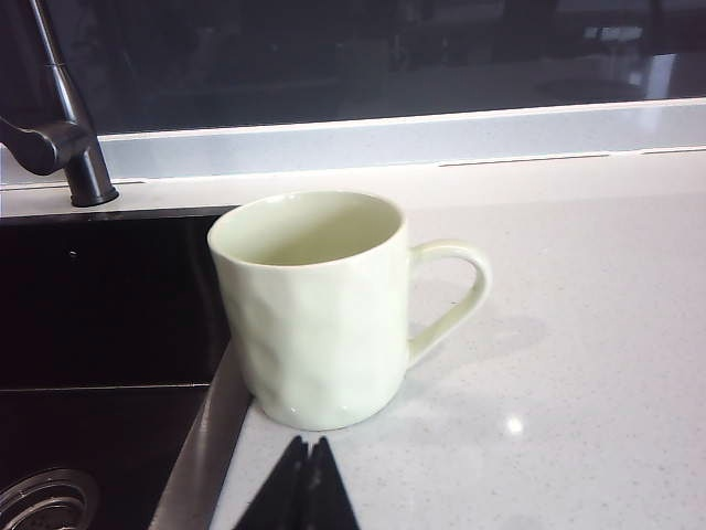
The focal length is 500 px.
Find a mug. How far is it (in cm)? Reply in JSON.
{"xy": [314, 320], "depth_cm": 20.5}
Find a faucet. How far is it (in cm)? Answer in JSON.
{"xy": [66, 133], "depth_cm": 49.9}
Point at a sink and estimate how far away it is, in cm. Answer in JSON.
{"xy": [98, 309], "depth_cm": 51.3}
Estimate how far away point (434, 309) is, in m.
0.322
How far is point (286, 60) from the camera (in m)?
0.566
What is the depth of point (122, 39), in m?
0.560
